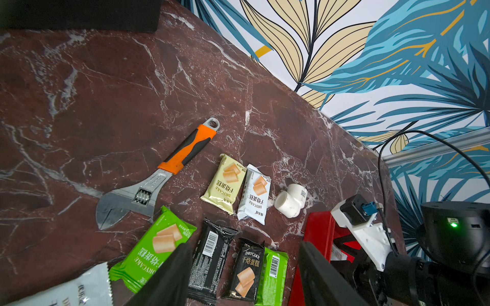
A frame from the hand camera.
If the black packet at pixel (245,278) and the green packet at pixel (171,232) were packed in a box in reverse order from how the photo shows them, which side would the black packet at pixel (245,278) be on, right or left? Left
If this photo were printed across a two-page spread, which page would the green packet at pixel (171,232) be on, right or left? Left
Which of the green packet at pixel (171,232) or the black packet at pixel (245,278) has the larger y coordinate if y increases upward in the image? The green packet
